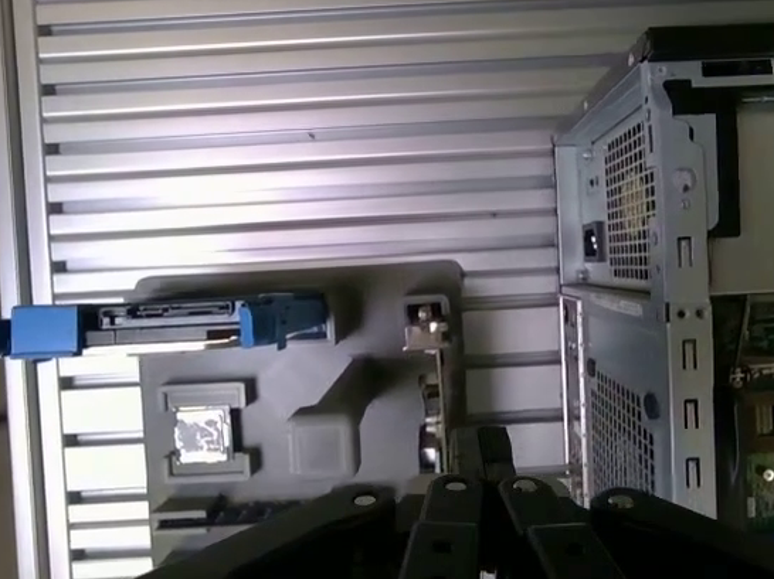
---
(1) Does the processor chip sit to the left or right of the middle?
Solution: Left
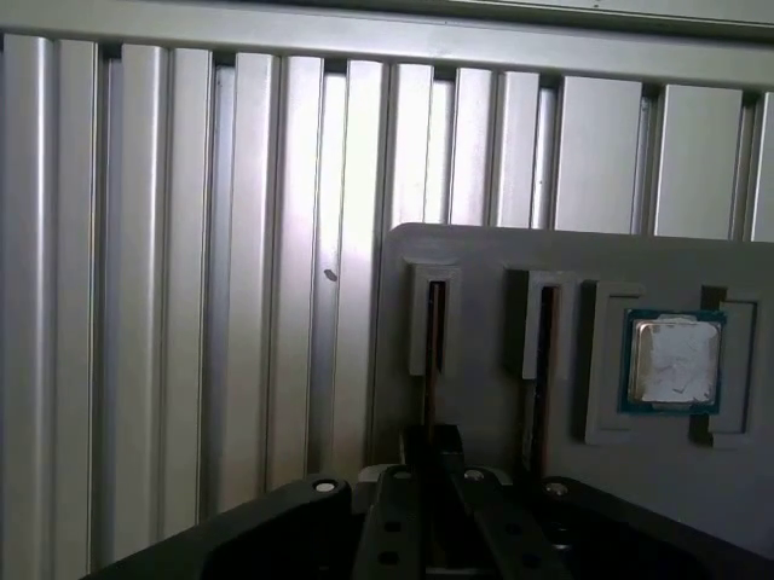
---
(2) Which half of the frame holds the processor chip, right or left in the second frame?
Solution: Right
